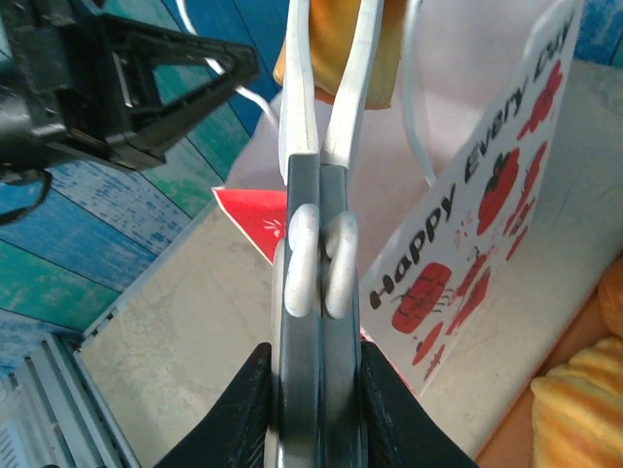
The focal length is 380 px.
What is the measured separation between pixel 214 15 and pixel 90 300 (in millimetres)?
442

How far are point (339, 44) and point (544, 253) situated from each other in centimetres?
34.9

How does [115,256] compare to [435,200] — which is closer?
[435,200]

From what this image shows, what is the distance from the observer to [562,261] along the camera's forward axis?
0.37 meters

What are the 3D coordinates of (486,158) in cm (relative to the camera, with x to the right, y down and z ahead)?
(8.8, -3.7, 19.1)

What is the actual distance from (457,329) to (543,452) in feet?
0.35

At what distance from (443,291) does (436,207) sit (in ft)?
0.28

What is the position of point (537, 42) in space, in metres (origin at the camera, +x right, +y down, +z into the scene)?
(0.106, -0.089, 0.177)

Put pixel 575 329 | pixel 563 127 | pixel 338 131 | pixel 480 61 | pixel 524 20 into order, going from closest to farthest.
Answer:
pixel 338 131 → pixel 524 20 → pixel 480 61 → pixel 575 329 → pixel 563 127

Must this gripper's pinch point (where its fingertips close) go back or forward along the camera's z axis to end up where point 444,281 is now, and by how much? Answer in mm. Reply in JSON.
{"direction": "forward", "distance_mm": 132}

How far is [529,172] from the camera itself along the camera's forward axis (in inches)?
11.16

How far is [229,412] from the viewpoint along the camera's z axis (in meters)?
0.06

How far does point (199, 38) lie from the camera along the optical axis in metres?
0.20

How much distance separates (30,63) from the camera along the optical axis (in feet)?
0.53

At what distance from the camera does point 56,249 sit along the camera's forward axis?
1.614ft

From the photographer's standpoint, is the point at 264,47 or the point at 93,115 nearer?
the point at 93,115

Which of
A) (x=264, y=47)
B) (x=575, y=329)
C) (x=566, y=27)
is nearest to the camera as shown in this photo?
(x=566, y=27)

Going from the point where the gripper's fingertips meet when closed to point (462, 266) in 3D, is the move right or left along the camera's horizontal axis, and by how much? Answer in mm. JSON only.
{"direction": "right", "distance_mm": 96}

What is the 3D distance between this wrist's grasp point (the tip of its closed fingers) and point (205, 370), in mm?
391

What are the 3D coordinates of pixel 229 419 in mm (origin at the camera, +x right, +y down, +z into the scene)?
(-13, 30, 60)

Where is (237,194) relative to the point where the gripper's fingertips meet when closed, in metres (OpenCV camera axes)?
(-0.038, -0.051, 0.094)

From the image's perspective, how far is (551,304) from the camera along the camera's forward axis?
0.36 meters

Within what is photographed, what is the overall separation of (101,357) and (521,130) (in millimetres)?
538

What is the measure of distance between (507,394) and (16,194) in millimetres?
548

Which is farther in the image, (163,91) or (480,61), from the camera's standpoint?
(163,91)

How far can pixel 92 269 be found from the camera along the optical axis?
545mm

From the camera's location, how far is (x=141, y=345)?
48.9 centimetres
